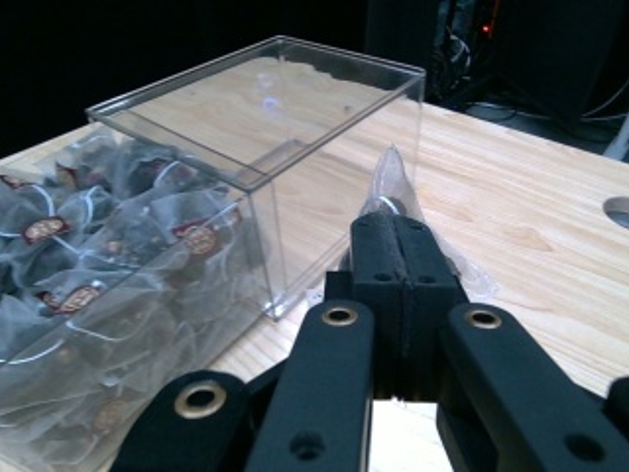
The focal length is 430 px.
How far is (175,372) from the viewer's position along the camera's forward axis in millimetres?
245

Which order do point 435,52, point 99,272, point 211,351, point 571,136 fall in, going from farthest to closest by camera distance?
point 571,136 → point 435,52 → point 211,351 → point 99,272

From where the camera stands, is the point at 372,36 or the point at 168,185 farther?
the point at 372,36

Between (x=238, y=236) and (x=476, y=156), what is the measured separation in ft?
0.971

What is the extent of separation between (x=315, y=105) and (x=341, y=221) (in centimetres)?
15.7

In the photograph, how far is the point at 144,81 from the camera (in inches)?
47.92

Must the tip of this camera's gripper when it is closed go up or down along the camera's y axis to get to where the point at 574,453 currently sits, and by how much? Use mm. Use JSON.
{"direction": "down", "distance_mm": 19}

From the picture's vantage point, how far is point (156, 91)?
326mm

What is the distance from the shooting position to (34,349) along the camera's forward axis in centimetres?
17.9

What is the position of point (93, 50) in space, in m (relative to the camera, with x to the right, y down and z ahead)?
(-0.537, -0.454, 1.087)

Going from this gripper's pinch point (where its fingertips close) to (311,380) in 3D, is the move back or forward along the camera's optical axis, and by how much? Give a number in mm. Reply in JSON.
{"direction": "back", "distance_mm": 52}

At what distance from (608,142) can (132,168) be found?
73.37 inches

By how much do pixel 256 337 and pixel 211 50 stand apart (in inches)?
48.94

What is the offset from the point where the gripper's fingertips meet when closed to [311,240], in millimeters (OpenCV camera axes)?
(-20, -3, 178)

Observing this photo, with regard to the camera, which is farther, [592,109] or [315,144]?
[592,109]

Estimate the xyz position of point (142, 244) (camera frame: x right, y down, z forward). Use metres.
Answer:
(-0.083, 0.004, 0.216)

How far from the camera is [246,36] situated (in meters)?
1.382

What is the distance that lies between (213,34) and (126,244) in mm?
1260

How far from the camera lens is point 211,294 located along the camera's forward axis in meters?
0.243

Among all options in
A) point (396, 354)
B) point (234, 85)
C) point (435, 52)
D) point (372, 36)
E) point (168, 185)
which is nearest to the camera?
point (396, 354)

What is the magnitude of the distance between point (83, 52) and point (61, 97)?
121 millimetres

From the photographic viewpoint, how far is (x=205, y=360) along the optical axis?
0.262m

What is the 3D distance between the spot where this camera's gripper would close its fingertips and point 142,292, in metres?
0.138

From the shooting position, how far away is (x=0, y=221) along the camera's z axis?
0.234 m

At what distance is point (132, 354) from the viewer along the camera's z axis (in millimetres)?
216

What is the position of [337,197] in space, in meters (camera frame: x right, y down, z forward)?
(0.016, -0.026, 0.290)

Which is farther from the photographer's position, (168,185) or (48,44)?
(48,44)
